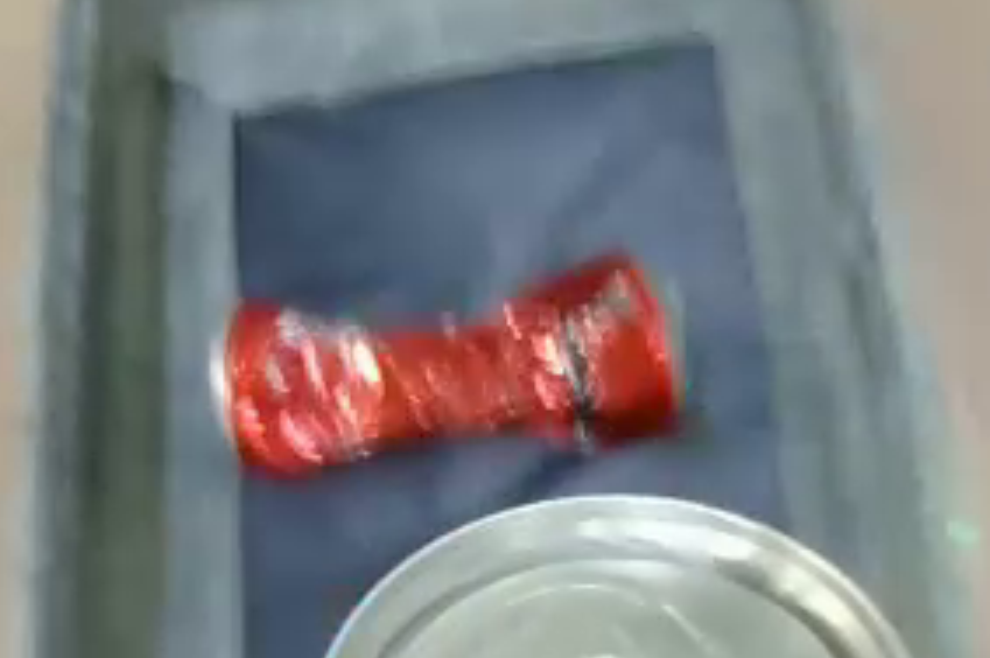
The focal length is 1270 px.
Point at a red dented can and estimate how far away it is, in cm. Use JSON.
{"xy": [449, 379], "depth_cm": 33.3}
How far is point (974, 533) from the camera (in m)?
0.334
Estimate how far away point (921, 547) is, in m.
0.265
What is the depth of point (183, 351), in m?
0.395
